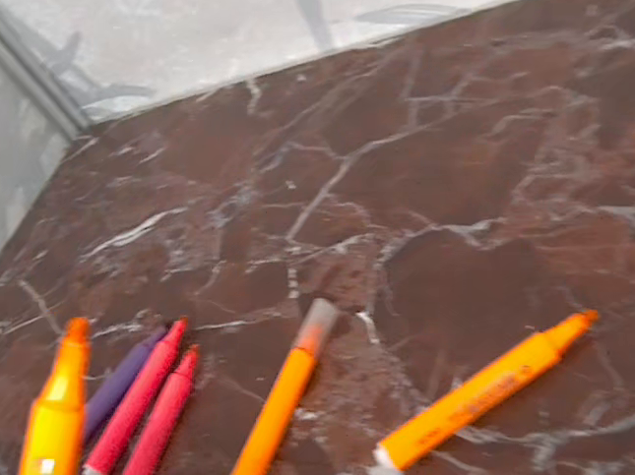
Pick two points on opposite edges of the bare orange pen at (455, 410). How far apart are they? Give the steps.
Actual span ~ 12.5 cm
Edges: (378, 465), (595, 313)
Apparent span = sqrt((595 - 378)**2 + (465 - 313)**2) = 265 px
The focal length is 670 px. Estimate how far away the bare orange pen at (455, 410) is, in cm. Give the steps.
Depth = focal length * actual span / apparent span = 670 * 12.5 / 265 = 31.6 cm
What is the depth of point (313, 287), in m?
0.444
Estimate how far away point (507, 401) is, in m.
0.323
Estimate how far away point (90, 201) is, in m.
0.706
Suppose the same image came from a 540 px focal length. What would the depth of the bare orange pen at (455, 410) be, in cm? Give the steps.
Depth = focal length * actual span / apparent span = 540 * 12.5 / 265 = 25.5 cm
